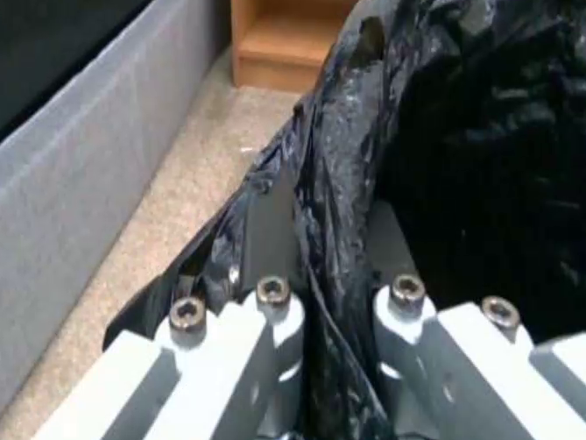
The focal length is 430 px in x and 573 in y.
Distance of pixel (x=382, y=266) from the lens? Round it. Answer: 11 cm.
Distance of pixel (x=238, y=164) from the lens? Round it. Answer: 76 cm.
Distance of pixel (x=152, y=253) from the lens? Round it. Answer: 61 cm.
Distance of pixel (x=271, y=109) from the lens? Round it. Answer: 89 cm.
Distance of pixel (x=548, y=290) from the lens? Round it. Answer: 21 cm.
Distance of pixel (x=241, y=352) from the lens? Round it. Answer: 8 cm.
